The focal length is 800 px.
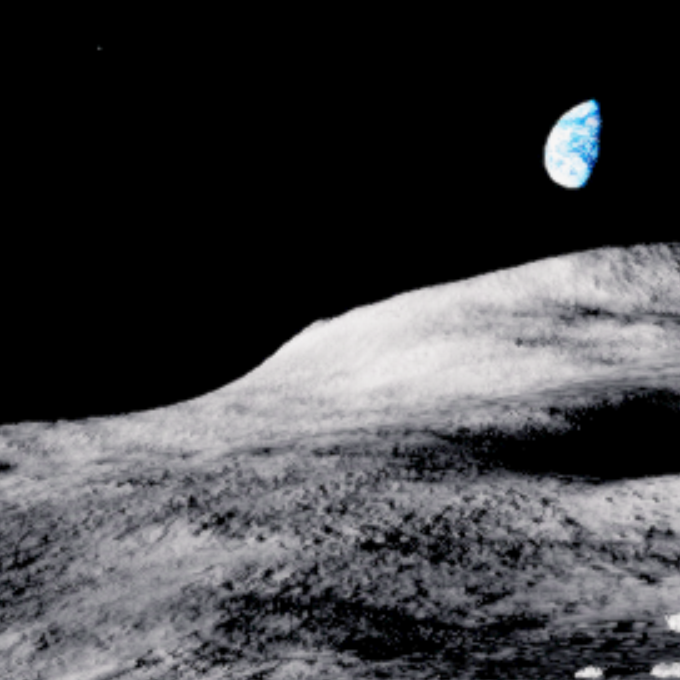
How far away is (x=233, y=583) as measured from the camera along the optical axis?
37.8 m

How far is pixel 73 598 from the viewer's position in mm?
37605

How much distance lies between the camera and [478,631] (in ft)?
73.6

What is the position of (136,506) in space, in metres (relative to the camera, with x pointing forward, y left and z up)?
(70.10, 18.70, -15.51)

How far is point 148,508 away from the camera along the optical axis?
224ft

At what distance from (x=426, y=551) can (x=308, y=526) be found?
13137 millimetres

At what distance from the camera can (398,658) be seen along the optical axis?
57.5ft

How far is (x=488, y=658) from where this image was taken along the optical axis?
15.6m

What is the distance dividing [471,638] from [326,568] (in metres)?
19.5

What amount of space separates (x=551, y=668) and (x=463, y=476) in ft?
188

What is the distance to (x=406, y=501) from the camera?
58919 millimetres

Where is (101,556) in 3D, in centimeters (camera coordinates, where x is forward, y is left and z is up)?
(5187, 1650, -1510)

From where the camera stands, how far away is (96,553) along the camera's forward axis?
52866 millimetres

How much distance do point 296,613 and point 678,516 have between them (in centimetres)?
2364

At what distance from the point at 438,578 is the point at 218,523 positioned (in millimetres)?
28514

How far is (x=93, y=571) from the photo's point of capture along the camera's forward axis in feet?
154

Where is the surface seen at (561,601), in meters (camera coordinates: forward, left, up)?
(28.34, -7.68, -9.43)
